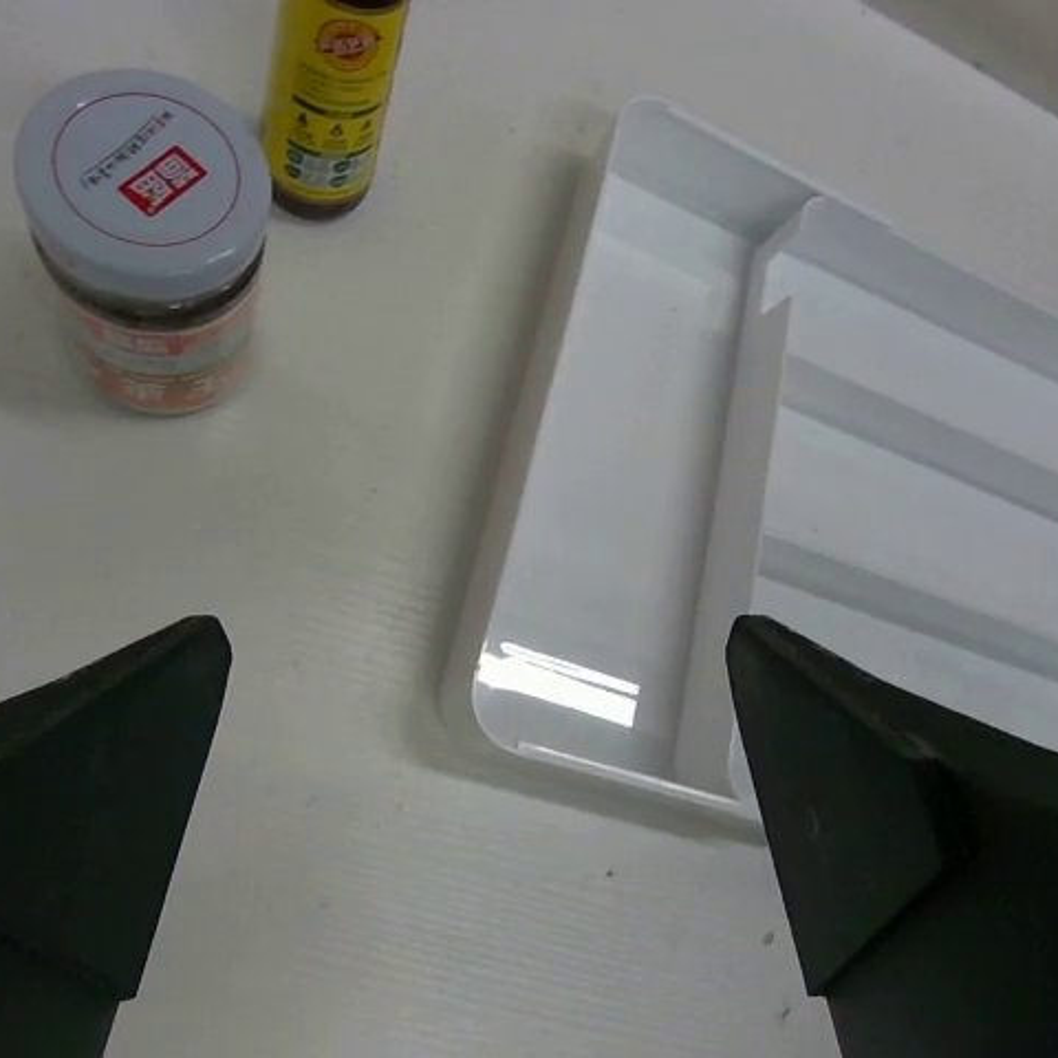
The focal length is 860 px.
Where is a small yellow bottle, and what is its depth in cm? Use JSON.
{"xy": [336, 100], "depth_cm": 27.4}
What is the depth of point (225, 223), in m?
0.222
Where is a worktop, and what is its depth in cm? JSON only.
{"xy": [342, 662], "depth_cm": 29.8}
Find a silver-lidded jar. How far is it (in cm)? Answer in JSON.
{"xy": [144, 232], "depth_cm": 21.4}
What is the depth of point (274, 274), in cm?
32.3
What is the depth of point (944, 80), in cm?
48.5
